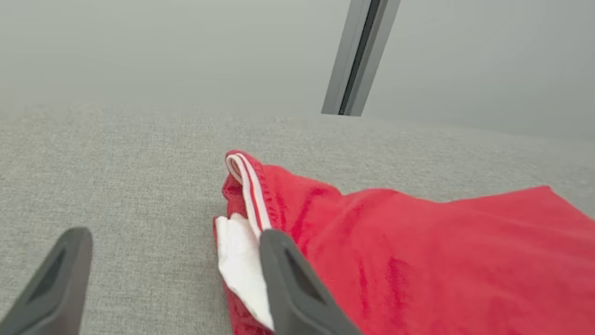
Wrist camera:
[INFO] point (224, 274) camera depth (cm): 18
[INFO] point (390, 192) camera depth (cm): 26
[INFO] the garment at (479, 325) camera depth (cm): 20
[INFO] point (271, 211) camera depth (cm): 22
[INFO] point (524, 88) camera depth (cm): 83
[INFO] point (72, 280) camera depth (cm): 8
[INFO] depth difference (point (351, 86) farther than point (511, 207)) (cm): 50
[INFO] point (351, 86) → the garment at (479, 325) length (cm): 63
